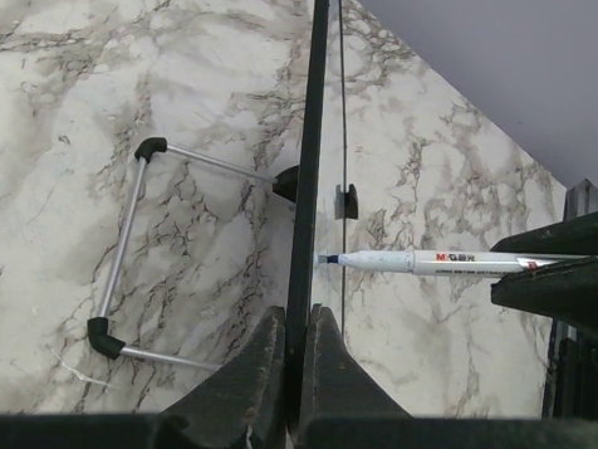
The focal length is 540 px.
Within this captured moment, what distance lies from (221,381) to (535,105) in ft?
2.36

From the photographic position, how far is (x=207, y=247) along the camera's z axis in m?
0.37

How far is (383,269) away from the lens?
21.2 cm

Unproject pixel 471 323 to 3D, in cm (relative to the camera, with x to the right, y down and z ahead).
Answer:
(15.0, 8.6, 46.1)

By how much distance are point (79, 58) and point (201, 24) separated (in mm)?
133

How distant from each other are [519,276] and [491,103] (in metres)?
0.58

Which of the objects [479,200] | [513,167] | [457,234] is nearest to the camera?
[457,234]

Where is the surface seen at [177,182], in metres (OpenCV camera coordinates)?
(-0.084, -0.028, 0.384)

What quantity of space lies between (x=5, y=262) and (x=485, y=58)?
0.61 metres

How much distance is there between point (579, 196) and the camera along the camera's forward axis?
2.290 feet

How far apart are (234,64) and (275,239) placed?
0.18 meters

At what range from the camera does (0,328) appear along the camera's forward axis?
276 millimetres

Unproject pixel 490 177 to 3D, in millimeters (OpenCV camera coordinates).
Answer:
(221, -53, 619)

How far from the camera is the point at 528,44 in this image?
668 millimetres

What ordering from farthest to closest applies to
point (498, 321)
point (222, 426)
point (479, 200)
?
point (479, 200) → point (498, 321) → point (222, 426)

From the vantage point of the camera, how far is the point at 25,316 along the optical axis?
0.935ft

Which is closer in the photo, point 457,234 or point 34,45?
point 34,45

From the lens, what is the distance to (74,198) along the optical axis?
0.34 m

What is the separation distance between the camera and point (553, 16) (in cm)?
64.1

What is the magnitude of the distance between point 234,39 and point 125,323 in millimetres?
306

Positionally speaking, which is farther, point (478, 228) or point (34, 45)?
point (478, 228)

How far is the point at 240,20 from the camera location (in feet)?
1.75

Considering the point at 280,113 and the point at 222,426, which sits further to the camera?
the point at 280,113
